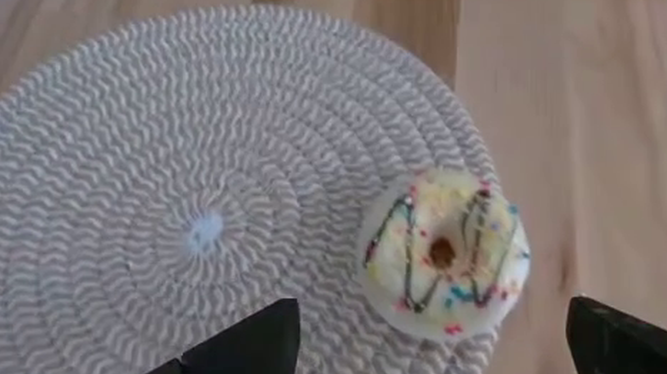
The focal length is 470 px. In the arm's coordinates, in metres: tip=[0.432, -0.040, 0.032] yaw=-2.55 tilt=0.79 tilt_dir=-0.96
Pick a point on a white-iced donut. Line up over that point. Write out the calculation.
White-iced donut: at (446, 254)
Going straight down, the gripper lands at: (438, 330)
Error right in the image ~ 0.003 m
Error up in the image ~ 0.019 m
Image right, in the arm's axes = (cos(yaw), sin(yaw)) = (cos(-2.55), sin(-2.55)) = (-0.830, -0.558)
Image up, in the arm's axes = (-sin(yaw), cos(yaw)) = (0.558, -0.830)
Move = error right * image right + error up * image up = 0.003 * (-0.830, -0.558) + 0.019 * (0.558, -0.830) = (0.008, -0.017) m
Target = tip + move = (0.432, -0.040) + (0.008, -0.017) = (0.440, -0.057) m
Length of the move = sqrt(0.008**2 + (-0.017)**2) = 0.019 m
Lined up before moving (within 0.02 m)? 0.019 < 0.02, so yes
